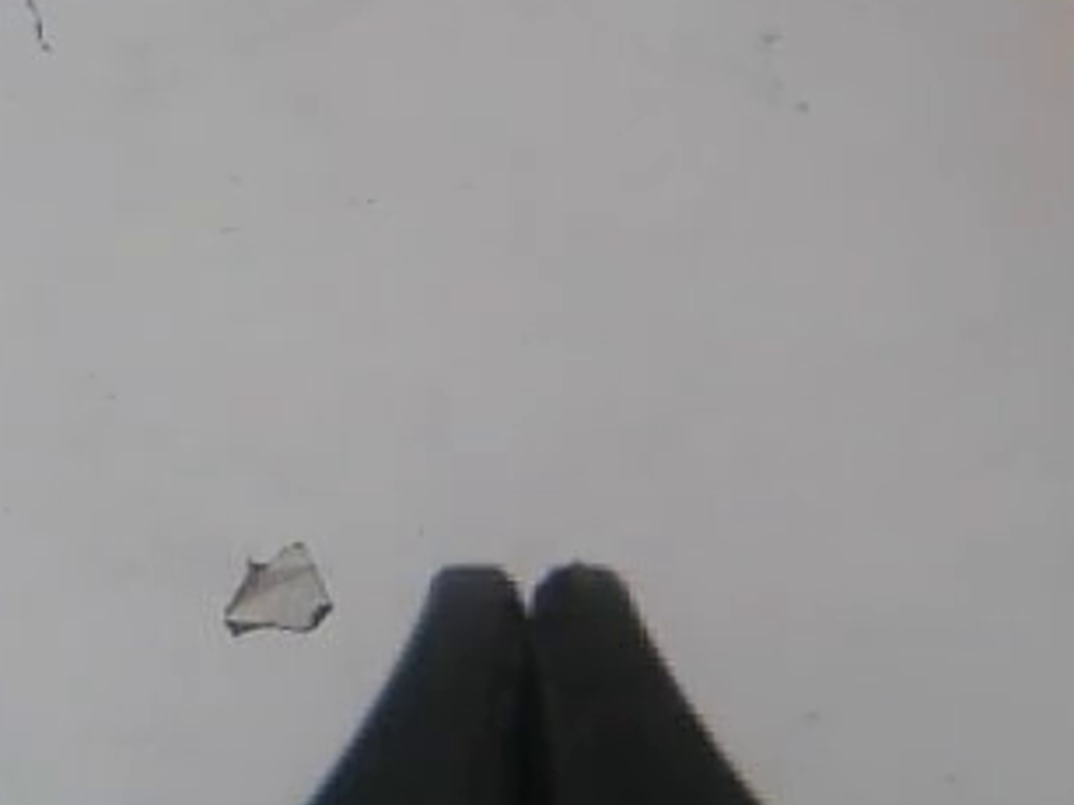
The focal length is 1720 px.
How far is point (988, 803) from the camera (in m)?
0.333
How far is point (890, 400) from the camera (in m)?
0.418
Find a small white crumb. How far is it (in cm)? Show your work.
Pixel: (281, 593)
Opposite edges: (234, 591), (328, 586)
Span in pixels = √((328 - 234)² + (591 - 586)²) = 94 px
Real span ≈ 1.9 cm
Distance from the camera = focal length × real span / span in pixels = 1720 × 1.9 / 94 = 34.8 cm
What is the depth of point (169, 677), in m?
0.334
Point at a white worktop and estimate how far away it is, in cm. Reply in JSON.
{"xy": [92, 173], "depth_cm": 45.2}
